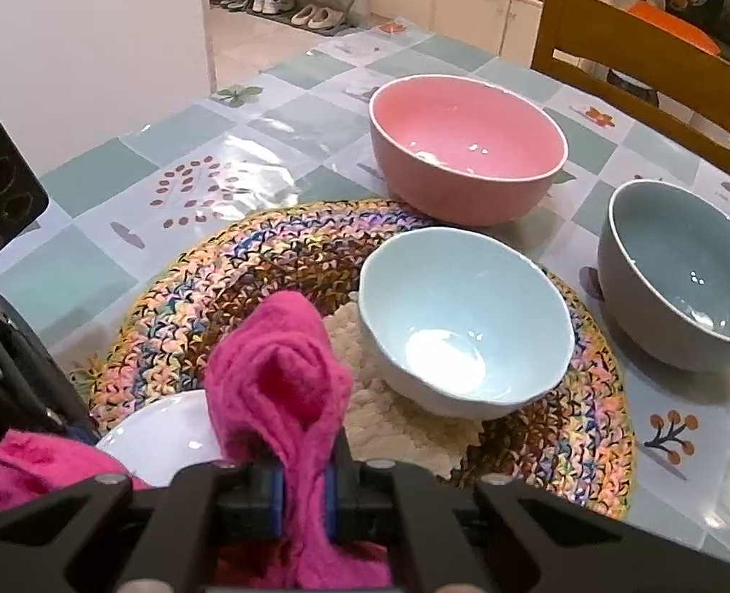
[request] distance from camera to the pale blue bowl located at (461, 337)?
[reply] 0.324 m.
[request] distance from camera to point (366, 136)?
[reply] 0.503 m.
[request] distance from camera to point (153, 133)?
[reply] 0.482 m.
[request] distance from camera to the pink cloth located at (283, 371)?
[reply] 0.116 m.
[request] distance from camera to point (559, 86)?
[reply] 0.644 m.
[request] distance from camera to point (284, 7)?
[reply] 2.638 m.
